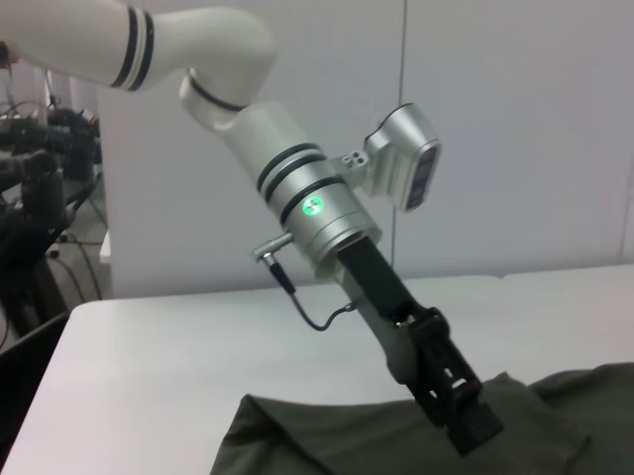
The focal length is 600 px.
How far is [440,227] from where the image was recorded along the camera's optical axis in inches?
35.19

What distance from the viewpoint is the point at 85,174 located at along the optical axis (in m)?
1.67

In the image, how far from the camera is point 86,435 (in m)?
0.49

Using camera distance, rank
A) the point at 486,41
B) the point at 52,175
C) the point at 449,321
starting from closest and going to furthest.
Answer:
1. the point at 449,321
2. the point at 486,41
3. the point at 52,175

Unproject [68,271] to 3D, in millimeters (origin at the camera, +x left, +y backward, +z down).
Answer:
(781, -1861, 97)

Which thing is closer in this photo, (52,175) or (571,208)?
(571,208)

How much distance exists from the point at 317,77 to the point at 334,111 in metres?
0.05

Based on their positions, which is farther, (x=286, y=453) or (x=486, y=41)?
(x=486, y=41)

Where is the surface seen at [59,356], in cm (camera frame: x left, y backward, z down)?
(27.2, -62.7, 12.1)

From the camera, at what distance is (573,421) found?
50.3 cm

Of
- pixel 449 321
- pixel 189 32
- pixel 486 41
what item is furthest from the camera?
pixel 486 41

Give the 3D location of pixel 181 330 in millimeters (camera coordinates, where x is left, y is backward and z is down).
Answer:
(163, -696, 104)

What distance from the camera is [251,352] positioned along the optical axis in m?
0.64

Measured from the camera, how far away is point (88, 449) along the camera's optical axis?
471 mm

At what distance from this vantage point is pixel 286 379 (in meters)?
0.58

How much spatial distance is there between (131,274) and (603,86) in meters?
0.73

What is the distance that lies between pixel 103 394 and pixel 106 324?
0.17 meters

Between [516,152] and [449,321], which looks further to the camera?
[516,152]

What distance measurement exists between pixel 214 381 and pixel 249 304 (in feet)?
0.67

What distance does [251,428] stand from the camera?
469 millimetres

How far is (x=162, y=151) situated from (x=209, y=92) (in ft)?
1.11

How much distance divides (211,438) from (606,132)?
0.75 m

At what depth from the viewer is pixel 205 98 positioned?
1.560ft
